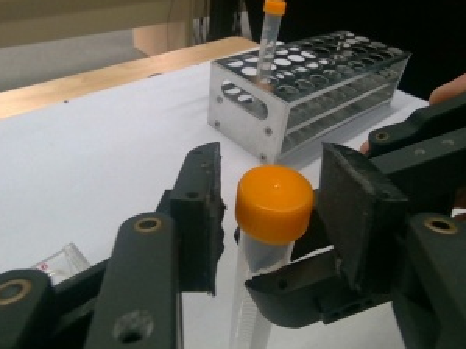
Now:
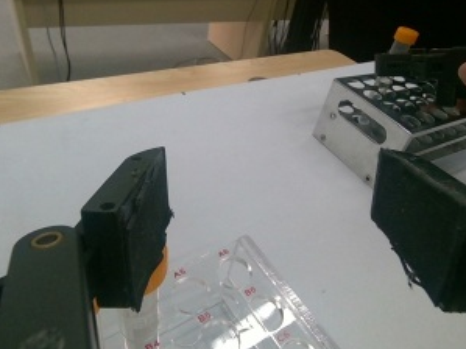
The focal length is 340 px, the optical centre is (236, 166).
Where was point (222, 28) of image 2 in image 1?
[145, 33]
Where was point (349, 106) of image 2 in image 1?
[236, 88]
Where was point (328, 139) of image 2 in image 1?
[221, 124]
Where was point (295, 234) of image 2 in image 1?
hidden
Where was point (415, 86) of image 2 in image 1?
[298, 56]
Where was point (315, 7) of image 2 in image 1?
[230, 0]
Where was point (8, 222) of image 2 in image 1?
out of view
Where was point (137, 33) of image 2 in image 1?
[58, 50]
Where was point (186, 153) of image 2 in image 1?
[64, 164]
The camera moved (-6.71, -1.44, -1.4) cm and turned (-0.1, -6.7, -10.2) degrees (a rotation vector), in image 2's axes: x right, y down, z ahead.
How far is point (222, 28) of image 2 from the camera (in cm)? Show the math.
In image 1: (145, 33)
Lens distortion: small
Without the rotation = (145, 33) rotated by (0.1, 6.7, 10.2) degrees = (211, 25)
Shift in x = 211 - 222 = -11 px
Pixels from centre = 211 - 236 = -25 px
Depth = (focal length × move right - pixels from centre × move ahead) / shift = (340 × (-6.71) - (-25) × (-1.4)) / (-11) = (-2281.4 - 35) / (-11) = -2316.4 / (-11) = 210.6 cm
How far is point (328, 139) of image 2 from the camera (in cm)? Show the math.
In image 1: (221, 124)
Lens distortion: small
Without the rotation = (221, 124) rotated by (0.1, 6.7, 10.2) degrees = (268, 125)
Shift in x = 268 - 328 = -60 px
Pixels from centre = 268 - 236 = 32 px
Depth = (focal length × move right - pixels from centre × move ahead) / shift = (340 × (-6.71) - 32 × (-1.4)) / (-60) = (-2281.4 - (-44.8)) / (-60) = -2236.6 / (-60) = 37.3 cm
